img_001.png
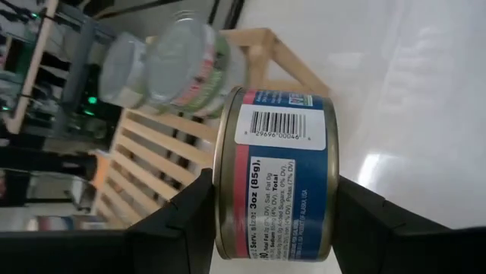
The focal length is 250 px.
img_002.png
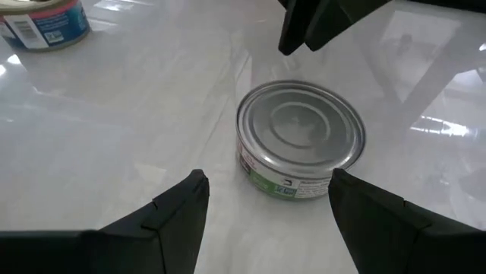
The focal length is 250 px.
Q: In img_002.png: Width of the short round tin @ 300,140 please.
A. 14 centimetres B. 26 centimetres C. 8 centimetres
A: C.
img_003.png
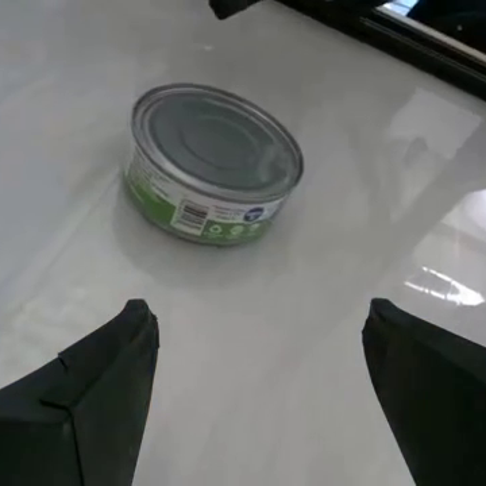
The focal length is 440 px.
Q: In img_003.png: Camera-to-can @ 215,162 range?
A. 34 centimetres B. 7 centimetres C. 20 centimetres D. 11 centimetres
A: C.
